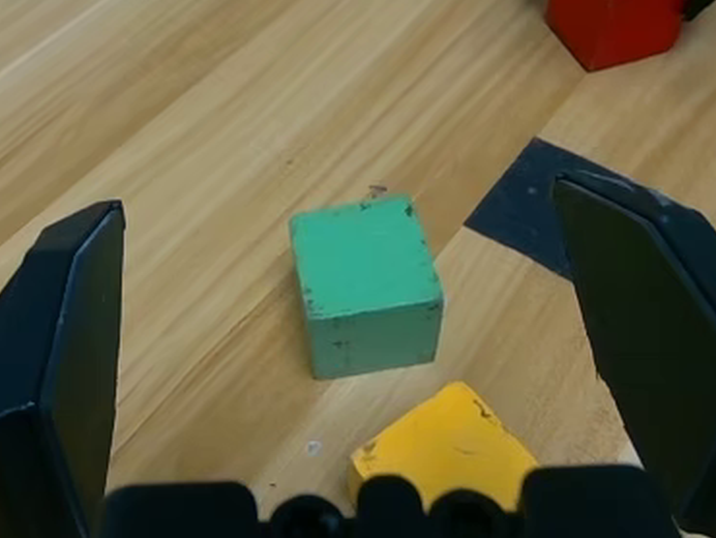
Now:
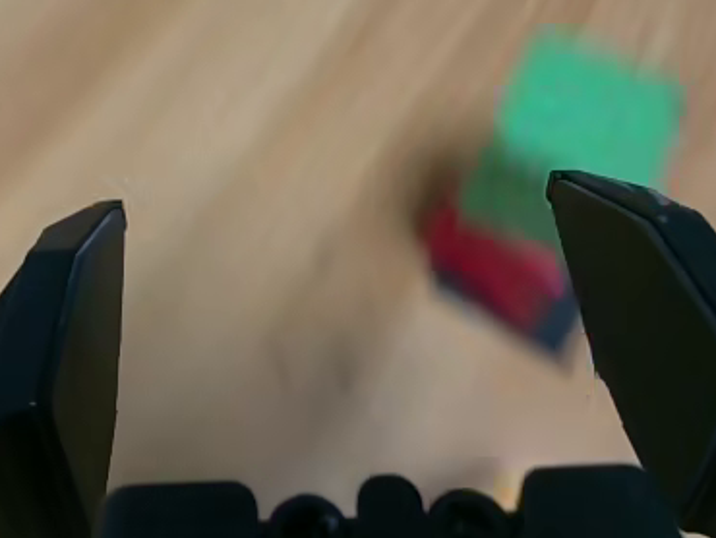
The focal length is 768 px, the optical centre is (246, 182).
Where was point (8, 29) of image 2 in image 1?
[133, 51]
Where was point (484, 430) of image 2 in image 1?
[516, 340]
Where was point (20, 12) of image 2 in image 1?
[143, 39]
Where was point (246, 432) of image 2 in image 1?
[302, 333]
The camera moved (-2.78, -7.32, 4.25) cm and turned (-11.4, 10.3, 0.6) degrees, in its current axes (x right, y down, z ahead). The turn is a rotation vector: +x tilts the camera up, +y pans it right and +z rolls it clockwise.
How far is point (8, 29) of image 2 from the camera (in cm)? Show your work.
In image 1: (133, 51)
Lens distortion: small
Without the rotation = (133, 51) rotated by (11.4, -10.3, -0.6) degrees = (-28, -123)
Disparity in y = -123 - 29 = -152 px
Pixels from centre = -123 - 182 = -305 px
Depth = (focal length * move down - pixels from centre * move ahead) / disparity = (768 * (-7.32) - (-305) * 4.25) / (-152) = (-5621.76 - (-1296.25)) / (-152) = -4325.51 / (-152) = 28.5 cm
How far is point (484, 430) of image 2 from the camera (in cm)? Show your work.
In image 1: (516, 340)
Lens distortion: small
Without the rotation = (516, 340) rotated by (11.4, -10.3, -0.6) degrees = (365, 179)
Disparity in y = 179 - 430 = -251 px
Pixels from centre = 179 - 182 = -3 px
Depth = (focal length * move down - pixels from centre * move ahead) / disparity = (768 * (-7.32) - (-3) * 4.25) / (-251) = (-5621.76 - (-12.75)) / (-251) = -5609.01 / (-251) = 22.3 cm
